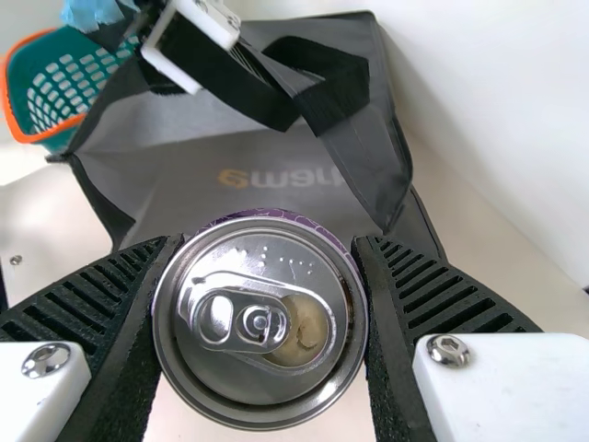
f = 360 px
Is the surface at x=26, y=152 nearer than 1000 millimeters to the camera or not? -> Yes
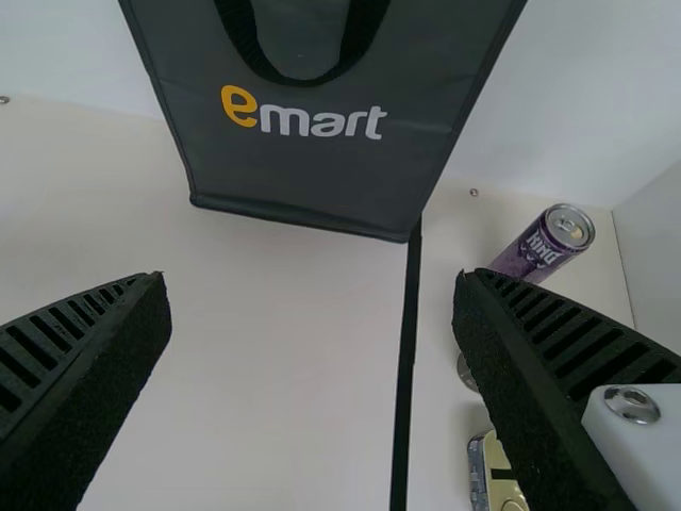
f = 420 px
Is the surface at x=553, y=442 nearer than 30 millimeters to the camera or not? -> No
